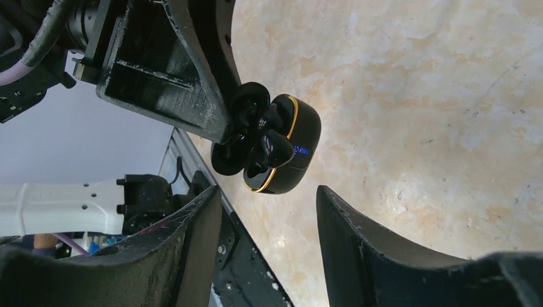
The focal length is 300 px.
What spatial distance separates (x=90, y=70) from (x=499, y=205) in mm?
274

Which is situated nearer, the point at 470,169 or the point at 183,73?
the point at 183,73

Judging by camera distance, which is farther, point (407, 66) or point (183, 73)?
point (407, 66)

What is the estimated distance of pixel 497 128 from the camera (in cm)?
21.0

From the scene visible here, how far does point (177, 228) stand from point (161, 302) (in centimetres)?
2.5

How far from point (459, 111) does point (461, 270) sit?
233mm

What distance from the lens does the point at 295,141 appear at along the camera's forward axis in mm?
153

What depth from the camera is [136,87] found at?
0.589 ft

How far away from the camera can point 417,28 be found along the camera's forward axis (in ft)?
0.89

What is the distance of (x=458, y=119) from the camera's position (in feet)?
0.76

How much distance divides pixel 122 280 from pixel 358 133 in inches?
11.18

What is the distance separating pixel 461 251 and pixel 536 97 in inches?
4.59

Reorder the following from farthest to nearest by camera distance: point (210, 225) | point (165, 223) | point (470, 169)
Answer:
point (470, 169), point (210, 225), point (165, 223)

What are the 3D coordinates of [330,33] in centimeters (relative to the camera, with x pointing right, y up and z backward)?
(7.1, 14.4, -36.2)

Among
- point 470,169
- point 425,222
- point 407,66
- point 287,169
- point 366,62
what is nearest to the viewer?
point 287,169

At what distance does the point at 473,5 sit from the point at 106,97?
0.902ft

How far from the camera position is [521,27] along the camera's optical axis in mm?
207

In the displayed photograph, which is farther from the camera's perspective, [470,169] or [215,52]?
[470,169]

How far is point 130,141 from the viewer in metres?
0.72

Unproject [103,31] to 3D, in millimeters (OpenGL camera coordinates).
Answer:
(-97, 71, -175)

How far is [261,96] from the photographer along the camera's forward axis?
6.35 inches

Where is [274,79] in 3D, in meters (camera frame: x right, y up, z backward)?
(0.005, 0.108, -0.442)

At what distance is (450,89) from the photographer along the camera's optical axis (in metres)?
0.24
